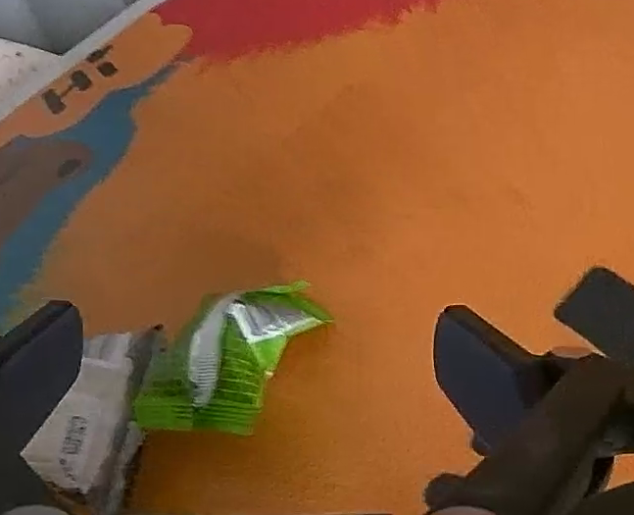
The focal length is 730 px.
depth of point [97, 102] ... 409mm
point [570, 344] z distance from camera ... 194mm
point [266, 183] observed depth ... 295mm
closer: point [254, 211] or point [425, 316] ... point [425, 316]
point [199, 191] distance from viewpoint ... 310mm
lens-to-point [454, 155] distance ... 260mm
